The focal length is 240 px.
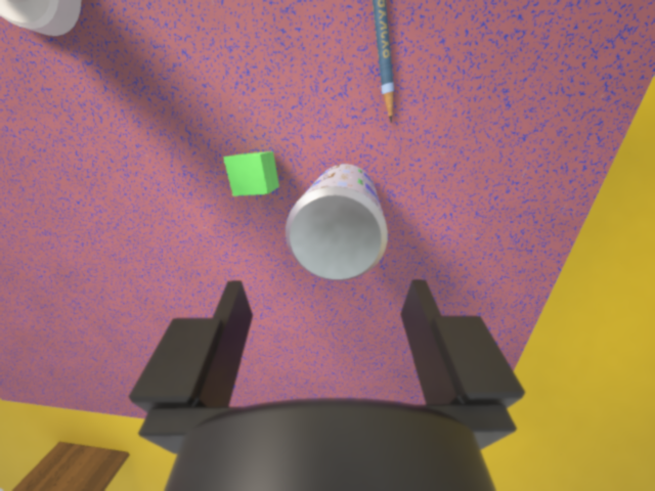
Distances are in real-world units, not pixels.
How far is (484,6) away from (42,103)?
17.22 inches

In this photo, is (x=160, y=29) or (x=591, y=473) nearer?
(x=160, y=29)

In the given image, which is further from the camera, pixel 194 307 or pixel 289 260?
pixel 194 307

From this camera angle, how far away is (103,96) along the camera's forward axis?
24.4 cm

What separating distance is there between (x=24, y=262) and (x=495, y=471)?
2.509 metres

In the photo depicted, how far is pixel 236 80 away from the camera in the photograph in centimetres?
22.4

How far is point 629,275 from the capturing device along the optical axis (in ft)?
3.006

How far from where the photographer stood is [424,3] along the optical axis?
0.186 m

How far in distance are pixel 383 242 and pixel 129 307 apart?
1.411 feet

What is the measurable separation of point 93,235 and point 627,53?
0.589 m

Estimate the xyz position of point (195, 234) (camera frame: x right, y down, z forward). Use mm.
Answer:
(-169, -14, 303)

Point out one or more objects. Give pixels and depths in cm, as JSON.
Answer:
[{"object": "cube", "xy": [252, 173], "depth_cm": 22.3}, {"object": "can", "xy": [338, 225], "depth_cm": 14.4}, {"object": "pen", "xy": [384, 52], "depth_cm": 19.4}]

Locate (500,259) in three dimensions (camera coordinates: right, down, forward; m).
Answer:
(0.197, 0.016, 0.268)

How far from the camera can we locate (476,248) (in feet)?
0.873

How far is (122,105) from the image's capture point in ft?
0.807

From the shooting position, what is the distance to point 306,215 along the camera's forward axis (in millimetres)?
144

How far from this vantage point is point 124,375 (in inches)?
18.12

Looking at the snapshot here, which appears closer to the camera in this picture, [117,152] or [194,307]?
[117,152]
